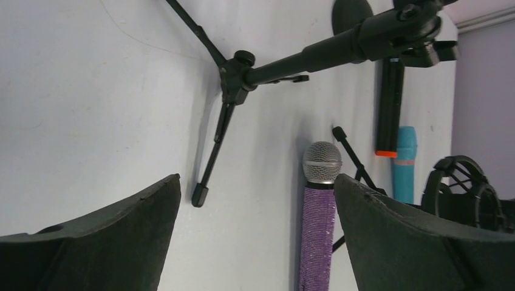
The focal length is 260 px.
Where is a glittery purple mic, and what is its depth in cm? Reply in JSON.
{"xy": [319, 198], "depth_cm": 32.2}
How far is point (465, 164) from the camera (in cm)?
24.3
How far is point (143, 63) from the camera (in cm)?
22.4
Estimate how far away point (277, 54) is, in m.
0.322
